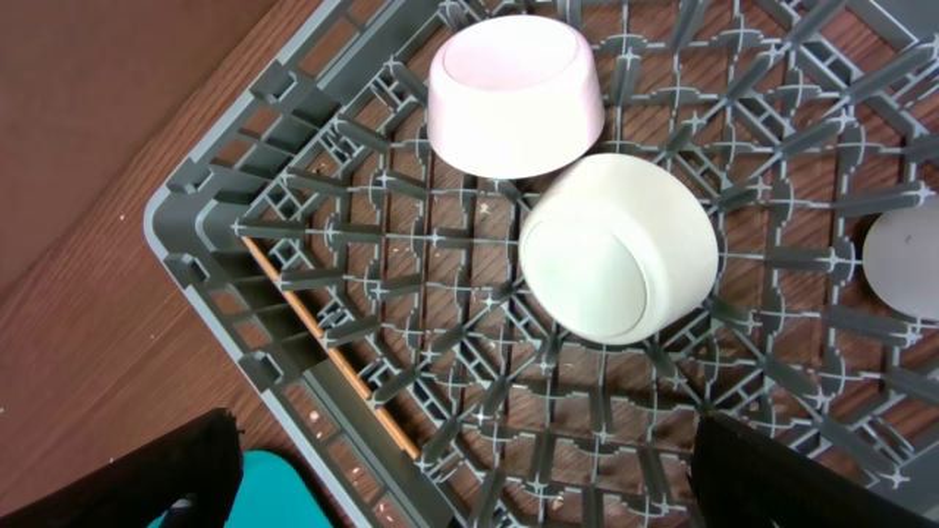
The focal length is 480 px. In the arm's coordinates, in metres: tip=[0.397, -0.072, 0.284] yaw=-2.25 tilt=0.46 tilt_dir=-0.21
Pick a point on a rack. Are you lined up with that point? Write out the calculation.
Rack: pixel (439, 396)
Where the gripper would land: (539, 309)
Error right in the picture ≈ -0.087 m
Error up in the picture ≈ -0.085 m
Picture right, in the arm's axes = (cos(yaw), sin(yaw)) = (cos(-2.25), sin(-2.25)) = (-0.628, -0.778)
Picture up, in the arm's axes = (-sin(yaw), cos(yaw)) = (0.778, -0.628)
Move = error right * picture right + error up * picture up = -0.087 * (-0.628, -0.778) + (-0.085) * (0.778, -0.628) = (-0.011, 0.121) m
New position = tip + move = (0.397, -0.072) + (-0.011, 0.121) = (0.386, 0.049) m
Length of the move = sqrt((-0.011)^2 + 0.121^2) = 0.121 m
Lined up (within 0.02 m)? 0.121 >= 0.02, so no
